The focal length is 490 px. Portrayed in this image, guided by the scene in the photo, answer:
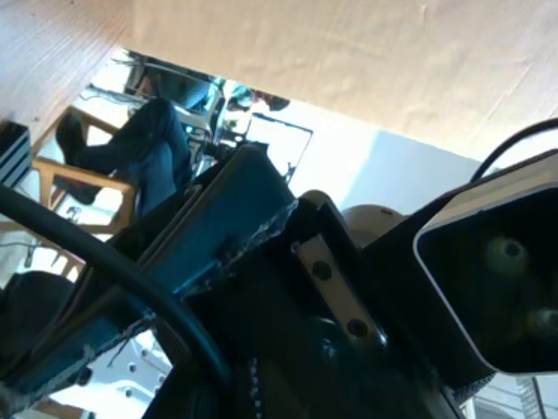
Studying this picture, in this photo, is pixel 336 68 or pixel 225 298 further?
pixel 336 68

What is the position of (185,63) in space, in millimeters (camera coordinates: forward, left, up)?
(810, 159, 245)

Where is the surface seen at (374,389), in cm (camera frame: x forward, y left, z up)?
(13.7, -2.6, -4.9)

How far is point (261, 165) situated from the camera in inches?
4.62

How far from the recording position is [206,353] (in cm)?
8.5

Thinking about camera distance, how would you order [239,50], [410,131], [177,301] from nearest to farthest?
[177,301] < [239,50] < [410,131]

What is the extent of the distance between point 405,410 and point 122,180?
200.5 centimetres

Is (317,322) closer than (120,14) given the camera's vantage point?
Yes

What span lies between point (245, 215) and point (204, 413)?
47 millimetres

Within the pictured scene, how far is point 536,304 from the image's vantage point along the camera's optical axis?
0.114m

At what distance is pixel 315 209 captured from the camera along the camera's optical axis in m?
0.144

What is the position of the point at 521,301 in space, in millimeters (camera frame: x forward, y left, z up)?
(116, -54, -21)

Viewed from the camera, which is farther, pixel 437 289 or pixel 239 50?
pixel 239 50

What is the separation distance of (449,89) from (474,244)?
72.0 cm

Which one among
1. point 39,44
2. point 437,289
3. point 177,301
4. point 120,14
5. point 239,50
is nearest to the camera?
point 177,301

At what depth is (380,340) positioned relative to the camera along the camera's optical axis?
5.75 inches

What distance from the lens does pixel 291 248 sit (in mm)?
146

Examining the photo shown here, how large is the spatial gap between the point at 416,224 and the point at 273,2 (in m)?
0.665

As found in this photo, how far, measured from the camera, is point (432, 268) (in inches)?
5.08

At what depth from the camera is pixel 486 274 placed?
0.391ft

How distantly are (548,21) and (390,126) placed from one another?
10.06 inches

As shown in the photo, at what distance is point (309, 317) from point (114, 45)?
69.2 cm

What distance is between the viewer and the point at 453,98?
78.8 centimetres
